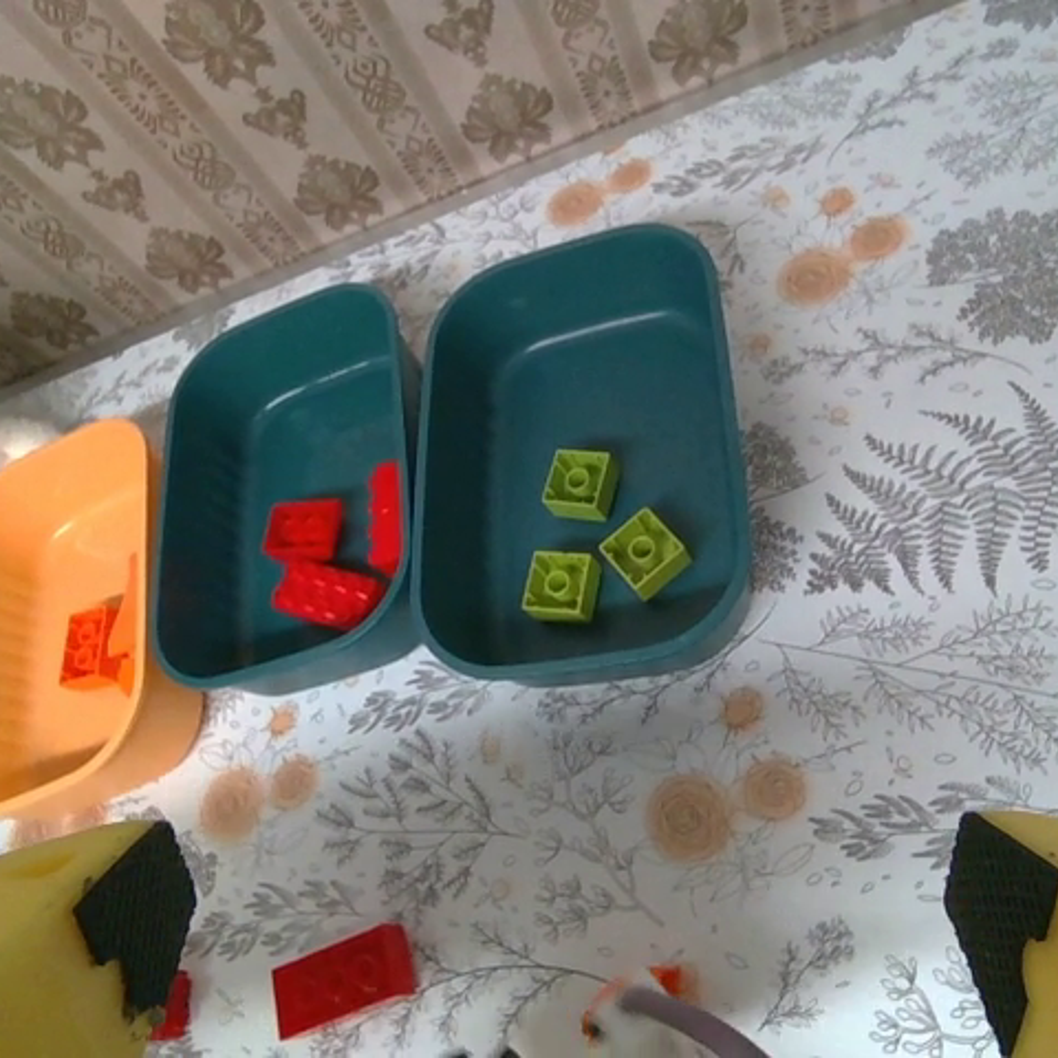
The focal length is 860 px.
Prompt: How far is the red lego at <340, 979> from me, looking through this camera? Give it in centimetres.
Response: Roughly 39.7 centimetres.

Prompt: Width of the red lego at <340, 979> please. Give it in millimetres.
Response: Roughly 32 millimetres.

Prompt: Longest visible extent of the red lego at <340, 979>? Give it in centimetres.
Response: Roughly 7.0 centimetres.

